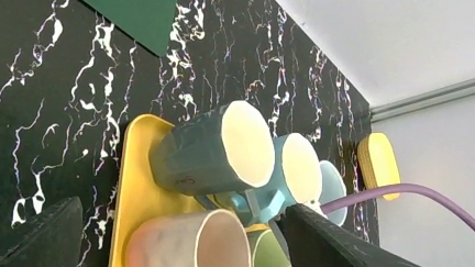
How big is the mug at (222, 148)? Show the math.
Physical span ≈ 12.5 cm
Edge pixels: (151, 163), (271, 139)
Apparent span = √((271 - 151)² + (163 - 139)²) = 122 px
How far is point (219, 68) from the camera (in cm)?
59.8
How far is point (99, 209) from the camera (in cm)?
40.3
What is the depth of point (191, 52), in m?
0.561
